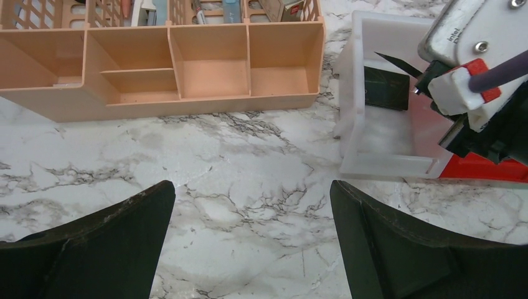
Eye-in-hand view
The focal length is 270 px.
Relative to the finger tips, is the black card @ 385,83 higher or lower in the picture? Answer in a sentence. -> The black card @ 385,83 is higher in the picture.
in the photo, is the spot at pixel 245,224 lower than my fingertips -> Yes.
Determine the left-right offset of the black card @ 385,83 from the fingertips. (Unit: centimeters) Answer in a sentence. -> Relative to the jaws, the side-to-side position of the black card @ 385,83 is 17.2 centimeters to the right.
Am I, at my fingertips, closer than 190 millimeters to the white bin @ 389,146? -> No
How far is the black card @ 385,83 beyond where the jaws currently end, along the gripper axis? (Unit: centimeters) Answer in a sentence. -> The gripper's remaining advance to be level with the black card @ 385,83 is 22.6 centimeters.
